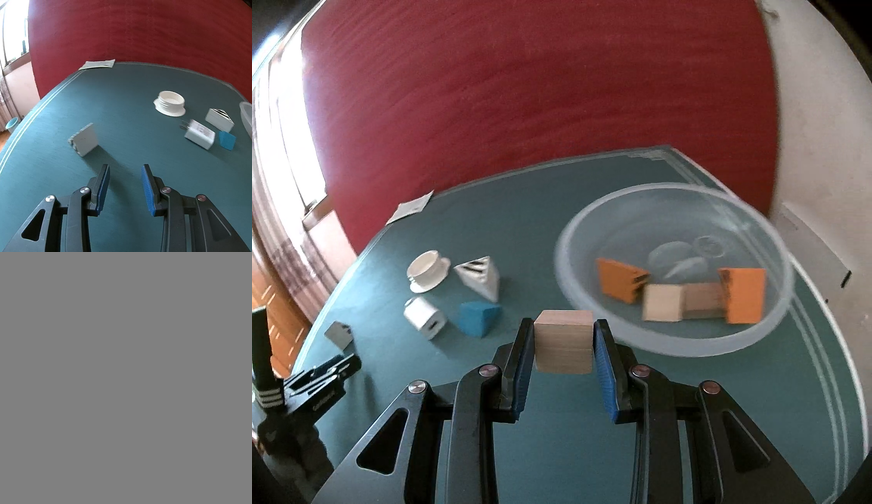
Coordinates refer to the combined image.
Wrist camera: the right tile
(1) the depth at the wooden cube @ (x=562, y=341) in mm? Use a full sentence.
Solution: In camera coordinates, the wooden cube @ (x=562, y=341) has a depth of 114 mm.
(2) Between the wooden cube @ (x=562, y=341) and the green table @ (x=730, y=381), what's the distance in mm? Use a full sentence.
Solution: The distance separating the wooden cube @ (x=562, y=341) and the green table @ (x=730, y=381) is roughly 124 mm.
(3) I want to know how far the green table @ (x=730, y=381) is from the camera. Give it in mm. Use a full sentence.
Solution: Measured from the camera, the green table @ (x=730, y=381) is 119 mm away.
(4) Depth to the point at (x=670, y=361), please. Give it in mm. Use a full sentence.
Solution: The distance between the lens and the point at (x=670, y=361) is 147 mm.
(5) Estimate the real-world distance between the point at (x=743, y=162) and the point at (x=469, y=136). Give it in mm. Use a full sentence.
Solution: The direct distance between the point at (x=743, y=162) and the point at (x=469, y=136) works out to 827 mm.
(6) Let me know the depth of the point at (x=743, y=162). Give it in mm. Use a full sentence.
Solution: The camera sees the point at (x=743, y=162) at a depth of 549 mm.
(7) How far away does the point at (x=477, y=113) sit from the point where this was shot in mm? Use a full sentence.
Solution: By my estimate, the point at (x=477, y=113) is 502 mm from the camera.
